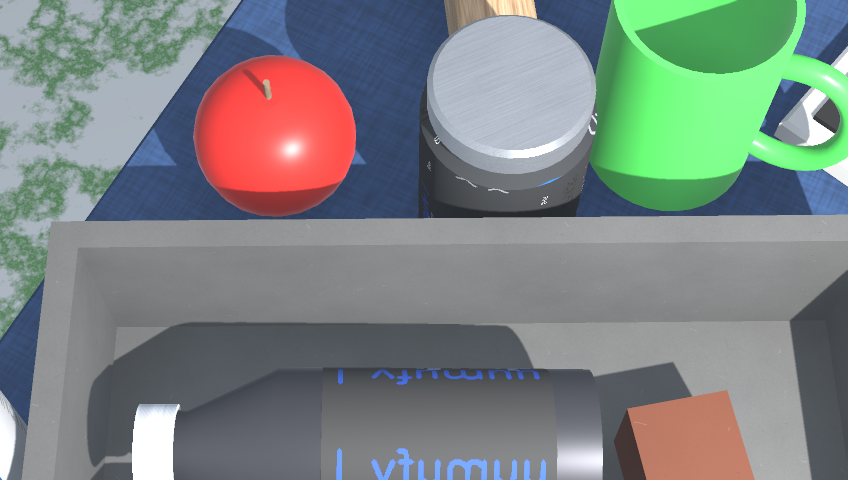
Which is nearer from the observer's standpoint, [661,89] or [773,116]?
[661,89]

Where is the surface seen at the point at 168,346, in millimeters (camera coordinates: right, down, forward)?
(-100, 42, 547)

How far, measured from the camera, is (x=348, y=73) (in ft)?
1.991

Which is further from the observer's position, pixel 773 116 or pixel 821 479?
pixel 773 116

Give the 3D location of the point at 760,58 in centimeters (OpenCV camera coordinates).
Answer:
(13.3, -7.2, 55.3)

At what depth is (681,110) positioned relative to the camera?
1.672 ft

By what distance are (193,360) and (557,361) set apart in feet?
0.464

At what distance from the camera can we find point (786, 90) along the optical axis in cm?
60.5

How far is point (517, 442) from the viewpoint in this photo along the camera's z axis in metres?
0.457

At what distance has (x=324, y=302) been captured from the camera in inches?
20.93

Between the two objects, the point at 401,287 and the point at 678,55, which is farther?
the point at 678,55

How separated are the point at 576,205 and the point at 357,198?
3.80 inches

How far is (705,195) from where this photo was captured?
0.571 m

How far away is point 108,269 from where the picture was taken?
0.502 metres

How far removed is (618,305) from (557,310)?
2.3 centimetres

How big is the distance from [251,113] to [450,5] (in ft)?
0.367

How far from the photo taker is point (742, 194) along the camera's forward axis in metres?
0.582

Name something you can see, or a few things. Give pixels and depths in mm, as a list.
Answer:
- mug [700,117]: 512 mm
